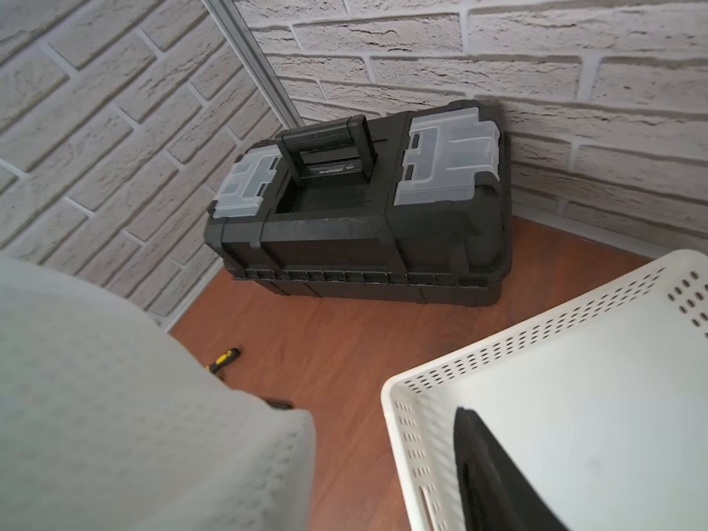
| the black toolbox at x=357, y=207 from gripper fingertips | 28.2 cm |
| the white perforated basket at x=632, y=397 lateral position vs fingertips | right by 25.3 cm |
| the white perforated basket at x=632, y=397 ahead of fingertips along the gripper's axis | 15.6 cm |
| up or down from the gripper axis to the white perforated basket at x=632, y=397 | down |
